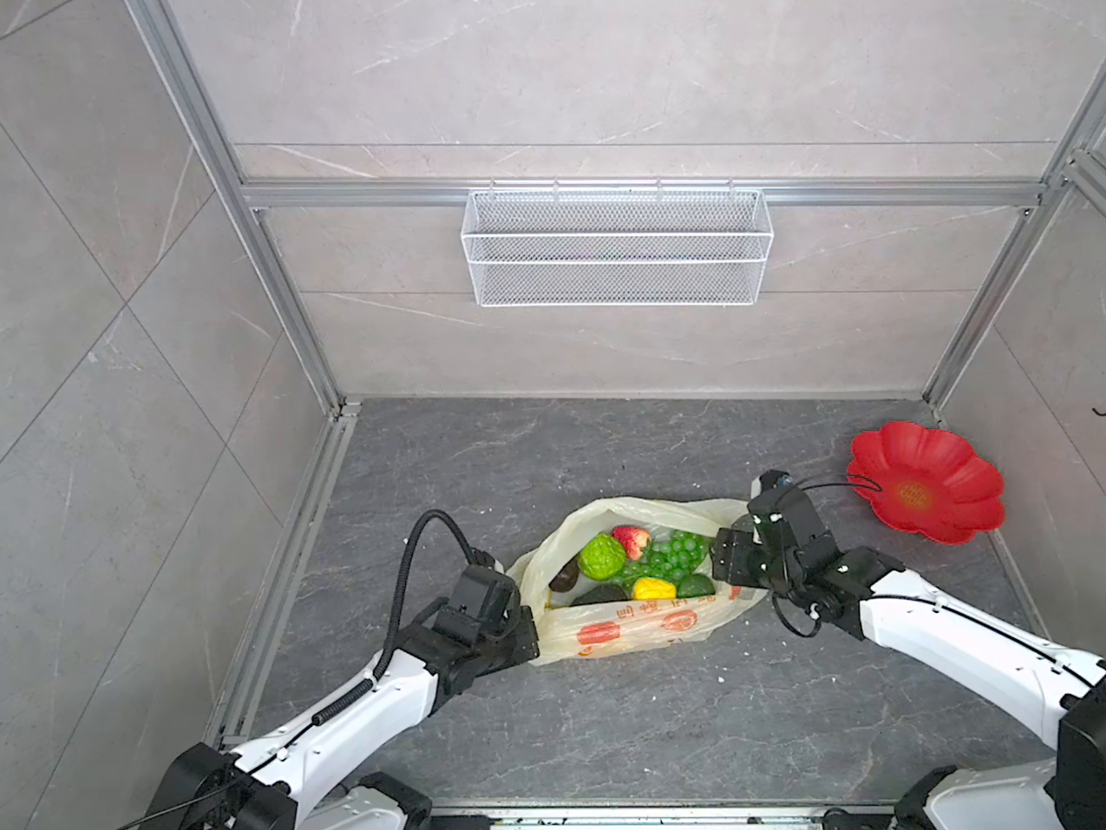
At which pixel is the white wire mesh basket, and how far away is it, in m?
(540, 256), 0.901 m
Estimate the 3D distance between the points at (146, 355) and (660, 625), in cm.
73.2
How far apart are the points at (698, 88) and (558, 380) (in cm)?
57.3
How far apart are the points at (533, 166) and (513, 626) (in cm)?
64.6
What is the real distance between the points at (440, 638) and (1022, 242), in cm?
103.1
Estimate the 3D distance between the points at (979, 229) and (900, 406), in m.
0.356
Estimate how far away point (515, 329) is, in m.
1.157
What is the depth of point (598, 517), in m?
0.913
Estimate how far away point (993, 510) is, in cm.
103.0
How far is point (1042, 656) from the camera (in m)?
0.477
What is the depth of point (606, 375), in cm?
122.9
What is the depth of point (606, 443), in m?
1.162
